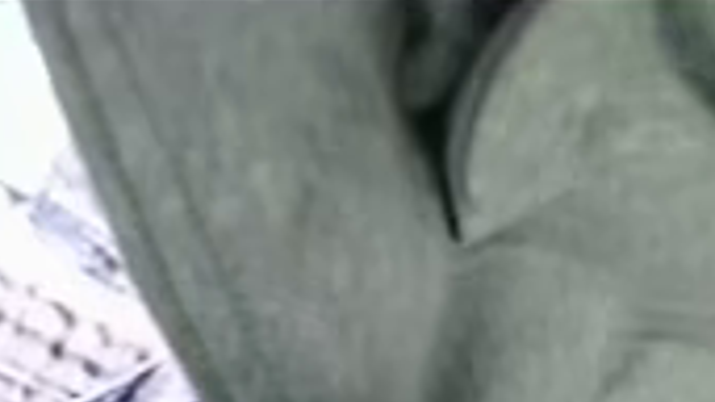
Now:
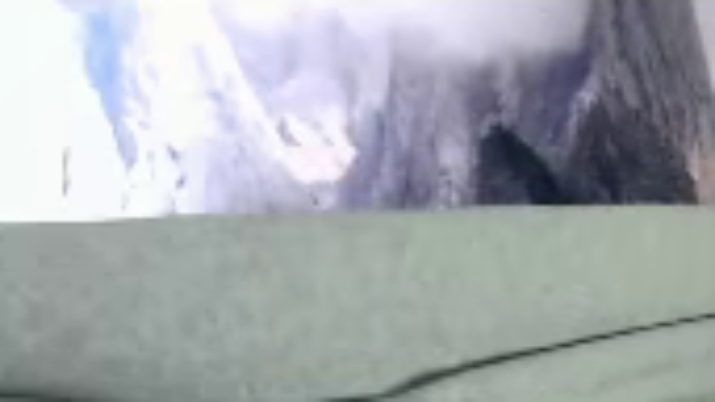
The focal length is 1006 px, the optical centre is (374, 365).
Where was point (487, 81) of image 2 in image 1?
out of view
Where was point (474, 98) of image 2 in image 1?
out of view
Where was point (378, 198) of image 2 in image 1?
out of view
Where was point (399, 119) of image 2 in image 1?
out of view
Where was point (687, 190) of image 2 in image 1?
out of view
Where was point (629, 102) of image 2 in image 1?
out of view
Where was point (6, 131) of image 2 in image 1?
out of view
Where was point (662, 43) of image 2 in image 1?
out of view
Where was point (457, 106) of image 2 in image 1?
out of view
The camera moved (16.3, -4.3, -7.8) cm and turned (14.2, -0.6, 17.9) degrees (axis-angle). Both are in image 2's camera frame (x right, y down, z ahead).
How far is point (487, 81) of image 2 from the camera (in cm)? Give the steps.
Match in image 1: out of view, so can't triangulate
Estimated depth ≈ 50.2 cm
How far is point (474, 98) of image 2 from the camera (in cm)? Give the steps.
Match in image 1: out of view, so can't triangulate
Estimated depth ≈ 49.7 cm
